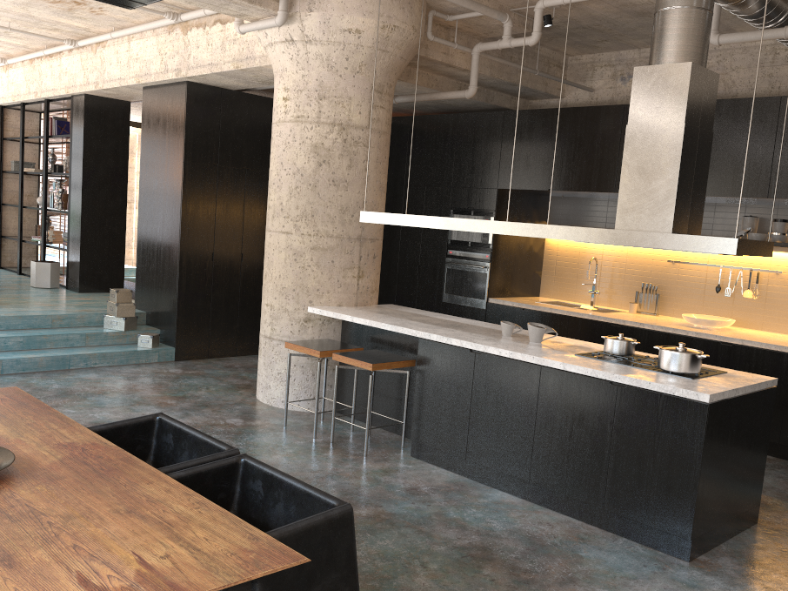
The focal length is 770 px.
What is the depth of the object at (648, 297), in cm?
828.4
